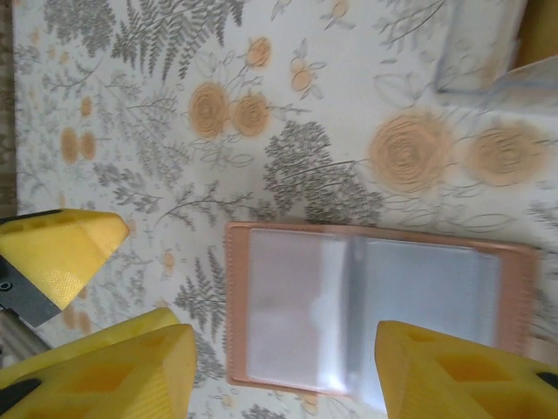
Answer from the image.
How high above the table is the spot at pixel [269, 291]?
around 1.5 cm
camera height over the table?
around 18.2 cm
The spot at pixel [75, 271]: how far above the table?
around 9.3 cm
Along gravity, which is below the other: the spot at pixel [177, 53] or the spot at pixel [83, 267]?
the spot at pixel [177, 53]
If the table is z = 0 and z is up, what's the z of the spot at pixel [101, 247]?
around 8.1 cm
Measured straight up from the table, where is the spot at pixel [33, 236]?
around 11.1 cm
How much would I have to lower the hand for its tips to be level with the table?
around 10.8 cm
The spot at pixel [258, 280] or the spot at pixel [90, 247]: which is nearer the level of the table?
the spot at pixel [258, 280]
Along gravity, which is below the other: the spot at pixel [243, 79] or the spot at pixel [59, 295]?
the spot at pixel [243, 79]
